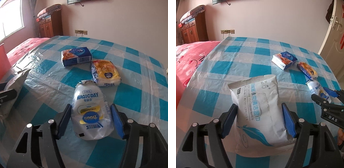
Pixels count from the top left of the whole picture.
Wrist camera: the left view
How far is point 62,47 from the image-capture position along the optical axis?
0.924 feet

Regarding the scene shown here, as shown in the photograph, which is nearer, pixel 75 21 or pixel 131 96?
pixel 131 96

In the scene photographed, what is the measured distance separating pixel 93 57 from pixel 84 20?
1515 millimetres

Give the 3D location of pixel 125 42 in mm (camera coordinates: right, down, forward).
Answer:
(655, -674, 1040)

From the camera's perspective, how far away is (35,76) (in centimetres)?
18.2

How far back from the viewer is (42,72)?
188mm

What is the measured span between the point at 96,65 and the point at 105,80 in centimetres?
4.5

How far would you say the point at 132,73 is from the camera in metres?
0.174

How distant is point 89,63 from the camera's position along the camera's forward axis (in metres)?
0.200

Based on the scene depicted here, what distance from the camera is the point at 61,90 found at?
0.492 ft

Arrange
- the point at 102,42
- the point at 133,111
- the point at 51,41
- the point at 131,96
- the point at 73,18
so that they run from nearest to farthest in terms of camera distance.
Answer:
the point at 133,111 < the point at 131,96 < the point at 102,42 < the point at 51,41 < the point at 73,18

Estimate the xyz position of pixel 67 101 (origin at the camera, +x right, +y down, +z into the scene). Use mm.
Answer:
(-30, 30, 135)

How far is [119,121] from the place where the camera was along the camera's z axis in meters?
0.073

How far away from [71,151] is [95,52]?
26.3cm

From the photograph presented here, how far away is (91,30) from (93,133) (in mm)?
1615

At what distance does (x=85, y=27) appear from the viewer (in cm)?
129.4

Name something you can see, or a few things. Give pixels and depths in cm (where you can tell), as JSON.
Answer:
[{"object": "yellow Vinda tissue pack", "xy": [105, 74], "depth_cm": 15.7}, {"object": "blue tissue pack", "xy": [76, 56], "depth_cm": 18.3}, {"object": "flattened clear MAGICDAY bottle", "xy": [91, 113]}]

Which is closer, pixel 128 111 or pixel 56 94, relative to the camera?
pixel 128 111
